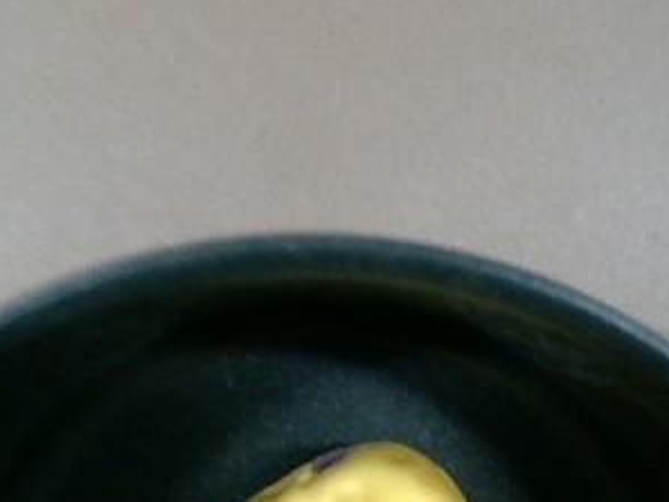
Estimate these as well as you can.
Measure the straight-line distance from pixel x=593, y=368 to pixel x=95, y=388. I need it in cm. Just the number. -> 10.6
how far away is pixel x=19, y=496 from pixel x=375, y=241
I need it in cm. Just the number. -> 9.6
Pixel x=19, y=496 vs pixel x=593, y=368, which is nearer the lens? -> pixel x=593, y=368
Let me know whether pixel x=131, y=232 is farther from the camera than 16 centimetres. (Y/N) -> Y
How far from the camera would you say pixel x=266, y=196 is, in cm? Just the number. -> 20.5
